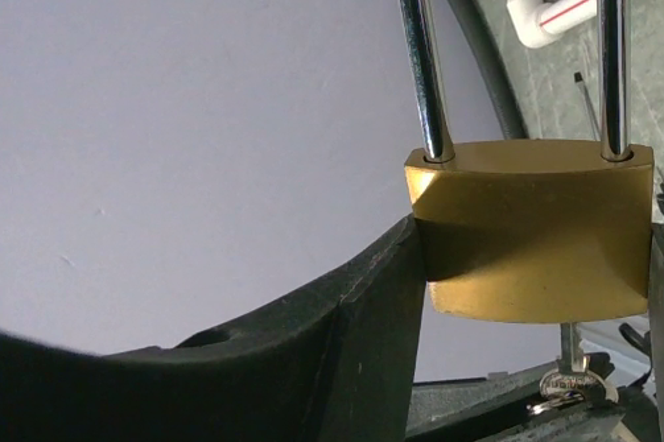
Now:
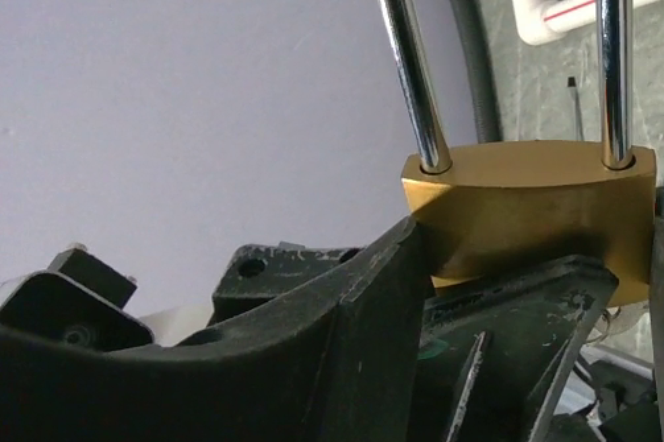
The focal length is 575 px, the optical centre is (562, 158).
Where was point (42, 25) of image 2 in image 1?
[106, 114]
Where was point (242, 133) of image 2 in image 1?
[292, 175]
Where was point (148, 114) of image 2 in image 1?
[209, 173]
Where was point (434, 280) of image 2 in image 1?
moved
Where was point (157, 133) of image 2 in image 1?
[220, 189]
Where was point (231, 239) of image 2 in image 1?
[302, 270]
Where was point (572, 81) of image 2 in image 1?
[578, 76]
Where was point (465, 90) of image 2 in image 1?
[486, 93]
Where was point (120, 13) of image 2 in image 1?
[167, 89]
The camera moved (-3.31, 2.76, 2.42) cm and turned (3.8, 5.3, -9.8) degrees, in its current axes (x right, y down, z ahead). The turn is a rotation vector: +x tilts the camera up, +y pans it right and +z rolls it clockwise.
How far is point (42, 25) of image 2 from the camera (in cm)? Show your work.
Same point in image 1: (106, 114)
Lens distortion: small
Corrected for the turn = (106, 114) rotated by (-3.8, -5.3, 9.8) degrees = (29, 63)
Parallax in y = 63 - 25 = 38 px
Pixels from centre = 63 - 158 = -95 px
Depth = (focal length * move down - pixels from centre * move ahead) / parallax = (575 * 2.76 - (-95) * 2.42) / 38 = (1587 - (-229.9)) / 38 = 1816.9 / 38 = 47.8 cm
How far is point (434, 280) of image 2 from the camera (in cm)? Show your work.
Same point in image 1: it moved, so can't triangulate
Estimated depth ~ 14.4 cm
